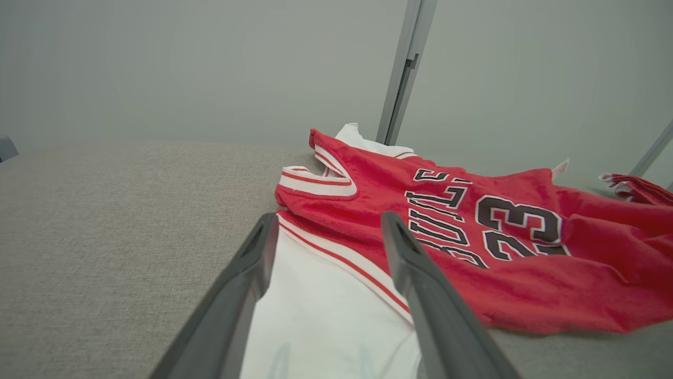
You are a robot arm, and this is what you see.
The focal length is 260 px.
> From the camera, how far is the point at (97, 47)? Tell me briefly.
Looks like 512mm.
> Verify: the point at (430, 95) has smaller depth from the camera than the point at (494, 320).
no
> Depth estimate for the point at (552, 49), please. Tell me briefly.
Roughly 659mm from the viewpoint.
> Tell me the distance from the viewpoint to the point at (195, 100). Tell me briefly.
Approximately 607mm.
> What's nearer the camera in this picture, the point at (210, 30) or the point at (294, 223)? Tell me briefly.
That's the point at (294, 223).
> In the actual world, the point at (430, 95) is how far from the point at (494, 320)? Tell me briefly.
Estimated: 640mm.
> The point at (195, 100) from the point at (552, 49), distance? Tell me briefly.
It comes to 917mm.
